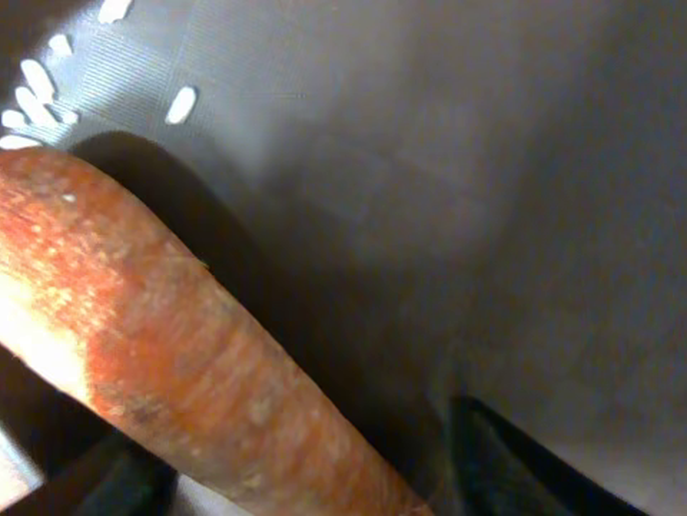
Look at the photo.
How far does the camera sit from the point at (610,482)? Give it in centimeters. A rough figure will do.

About 11 cm from the camera.

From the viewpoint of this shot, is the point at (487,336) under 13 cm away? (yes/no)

yes

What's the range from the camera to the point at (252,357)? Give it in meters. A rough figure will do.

Looks like 0.07 m.

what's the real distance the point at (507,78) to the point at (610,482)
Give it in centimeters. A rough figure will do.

9 cm or so.

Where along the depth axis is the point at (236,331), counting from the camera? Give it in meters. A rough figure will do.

0.07 m or so.

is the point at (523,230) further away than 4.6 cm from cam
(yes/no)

yes

